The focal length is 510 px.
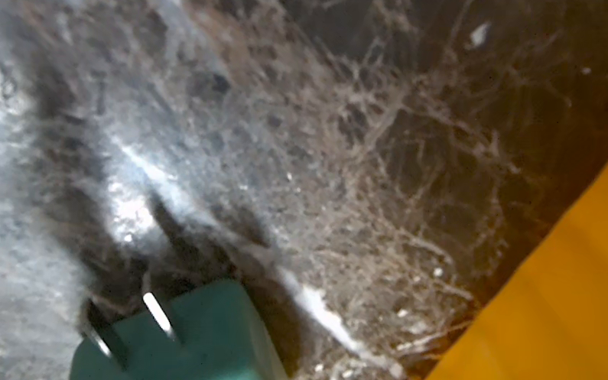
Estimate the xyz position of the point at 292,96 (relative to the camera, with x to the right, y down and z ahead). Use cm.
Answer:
(-0.3, -1.7, 9.6)

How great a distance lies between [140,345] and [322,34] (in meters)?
0.067

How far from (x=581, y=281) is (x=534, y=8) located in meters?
0.055

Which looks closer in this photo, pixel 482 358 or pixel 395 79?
pixel 395 79

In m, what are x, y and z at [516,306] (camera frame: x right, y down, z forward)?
(0.051, 0.026, 0.132)

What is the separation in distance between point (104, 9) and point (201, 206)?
0.132ft

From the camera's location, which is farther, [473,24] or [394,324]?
[394,324]

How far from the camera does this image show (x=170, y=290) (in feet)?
0.373

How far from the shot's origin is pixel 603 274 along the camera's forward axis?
11.2cm

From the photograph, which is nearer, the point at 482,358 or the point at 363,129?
the point at 363,129

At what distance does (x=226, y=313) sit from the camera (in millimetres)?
108

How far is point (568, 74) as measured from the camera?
109 mm

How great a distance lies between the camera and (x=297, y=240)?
0.115m

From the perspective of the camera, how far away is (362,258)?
0.122 metres

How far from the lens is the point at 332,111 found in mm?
99

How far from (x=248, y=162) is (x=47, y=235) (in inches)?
1.64

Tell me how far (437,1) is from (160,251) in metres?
0.071

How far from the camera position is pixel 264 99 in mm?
95

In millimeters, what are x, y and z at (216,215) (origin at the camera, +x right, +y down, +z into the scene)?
(-19, 5, 106)

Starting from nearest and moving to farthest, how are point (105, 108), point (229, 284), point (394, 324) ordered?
point (105, 108) < point (229, 284) < point (394, 324)

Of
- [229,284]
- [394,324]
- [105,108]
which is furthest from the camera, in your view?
[394,324]

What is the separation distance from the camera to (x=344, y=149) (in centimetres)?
10.5

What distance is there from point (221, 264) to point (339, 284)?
3.0 cm
